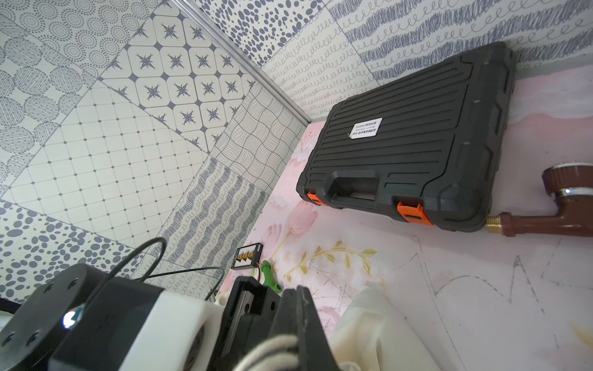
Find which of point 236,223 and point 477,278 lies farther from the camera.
That's point 236,223.
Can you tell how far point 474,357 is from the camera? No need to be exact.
Approximately 9 inches.
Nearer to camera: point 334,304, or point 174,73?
Point 334,304.
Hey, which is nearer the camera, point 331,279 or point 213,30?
Point 331,279 is closer.
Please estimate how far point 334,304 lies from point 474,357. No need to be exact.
~8 inches
